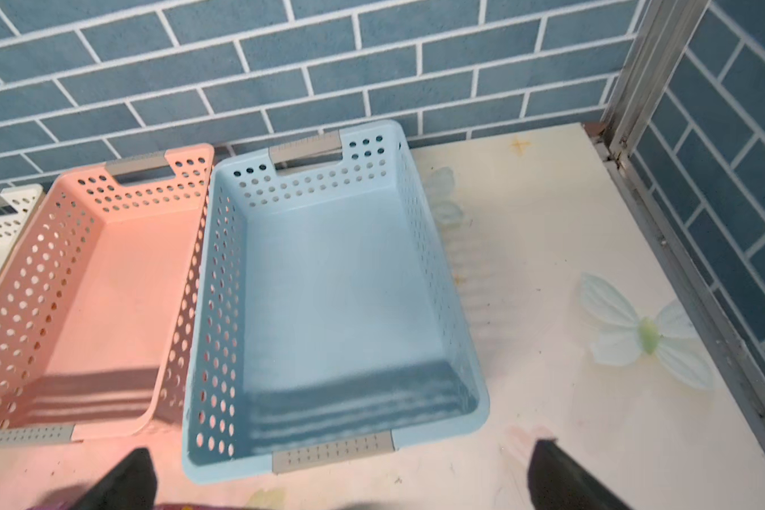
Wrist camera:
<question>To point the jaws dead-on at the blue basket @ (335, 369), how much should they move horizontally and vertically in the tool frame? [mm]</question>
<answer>Right: 3 millimeters and down: 176 millimeters.</answer>
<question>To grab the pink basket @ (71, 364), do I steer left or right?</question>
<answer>Left.</answer>
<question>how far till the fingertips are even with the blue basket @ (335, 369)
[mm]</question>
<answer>212 millimeters.</answer>
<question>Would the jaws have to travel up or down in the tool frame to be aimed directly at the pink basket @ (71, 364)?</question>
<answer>Down.</answer>
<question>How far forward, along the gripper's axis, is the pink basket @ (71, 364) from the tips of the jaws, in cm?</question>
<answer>25.3 centimeters.</answer>
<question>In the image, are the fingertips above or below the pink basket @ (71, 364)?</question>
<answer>Below.</answer>
